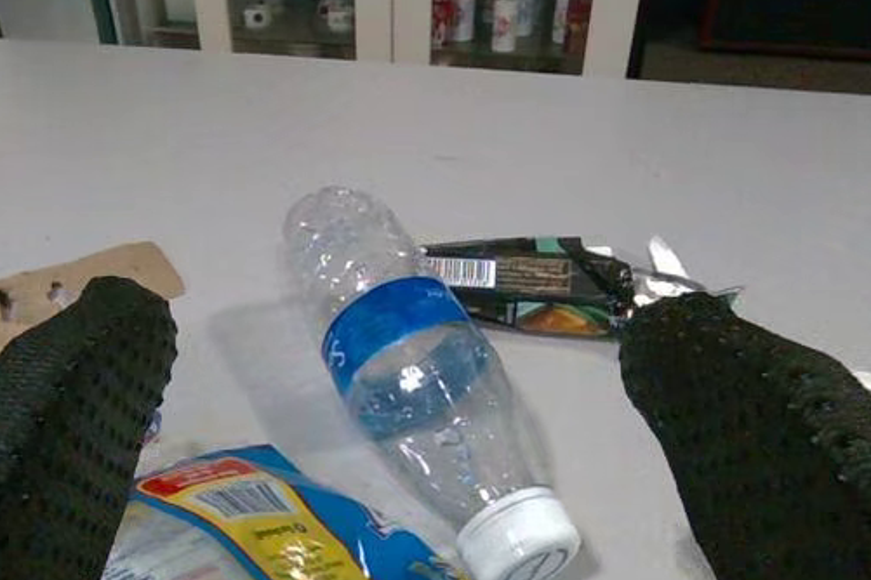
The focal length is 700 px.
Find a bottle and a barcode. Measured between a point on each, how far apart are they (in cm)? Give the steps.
Bottle: pixel (419, 379), depth ≈ 20.1 cm
Barcode: pixel (239, 497), depth ≈ 17.2 cm
Gap in the image plane ≈ 5.3 cm
Depth gap = 20.1 - 17.2 = 2.9 cm
Distance = √(gap in the image plane² + depth gap²) = √(5.3² + 2.9²) = 6.0 cm
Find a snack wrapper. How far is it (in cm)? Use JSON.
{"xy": [246, 570], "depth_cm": 14.7}
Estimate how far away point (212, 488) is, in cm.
17.3
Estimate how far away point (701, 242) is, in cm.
32.2
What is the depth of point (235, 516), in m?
0.16
